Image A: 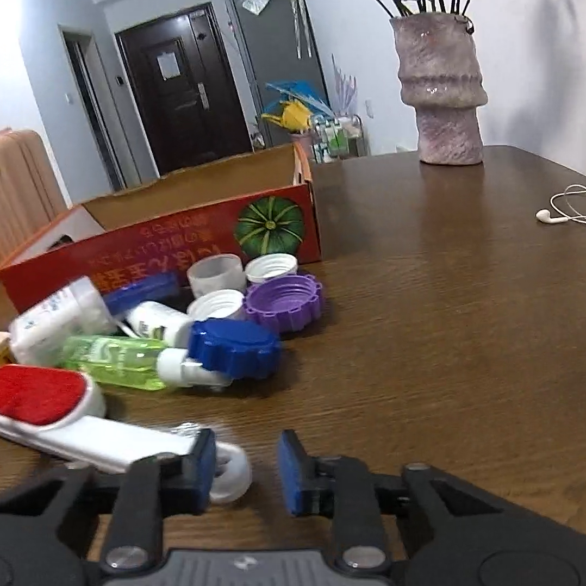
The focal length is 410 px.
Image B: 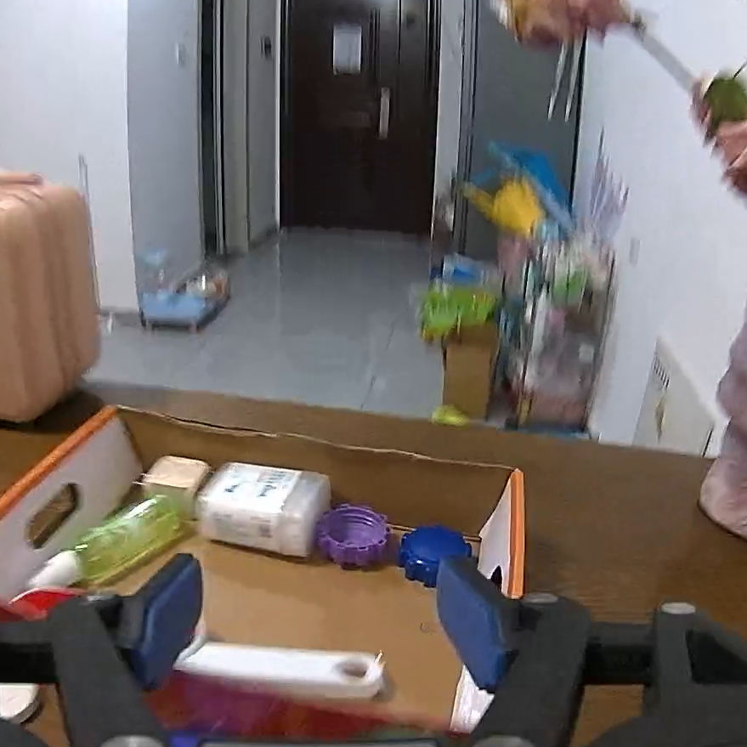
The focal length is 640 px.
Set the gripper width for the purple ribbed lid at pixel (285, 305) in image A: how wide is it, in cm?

It's about 5.1 cm across.

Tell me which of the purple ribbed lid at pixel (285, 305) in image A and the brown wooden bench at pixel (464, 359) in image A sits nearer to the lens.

The brown wooden bench.

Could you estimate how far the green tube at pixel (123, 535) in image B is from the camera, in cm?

About 42.8 cm.

